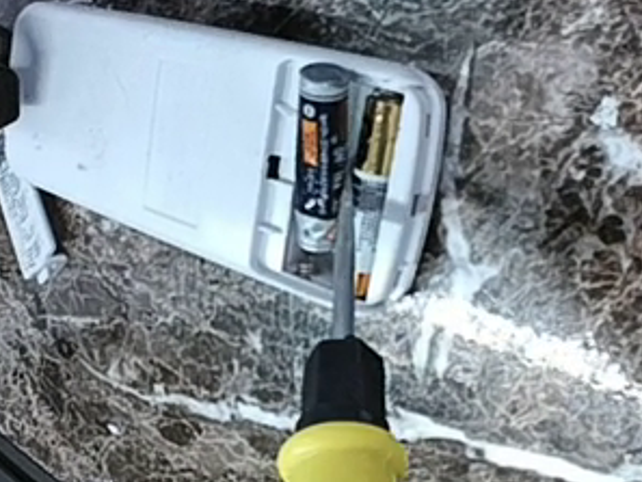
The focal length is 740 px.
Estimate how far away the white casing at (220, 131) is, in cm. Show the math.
Real size ≈ 5.2 cm
Opposite edges: (196, 253), (241, 33)
Apparent size = √((241 − 196)² + (253 − 33)²) = 225 px
Distance from the camera = focal length × real size / apparent size = 740 × 5.2 / 225 = 17.1 cm
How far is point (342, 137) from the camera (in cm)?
14.4
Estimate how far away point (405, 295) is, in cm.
16.6
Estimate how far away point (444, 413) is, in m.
0.164
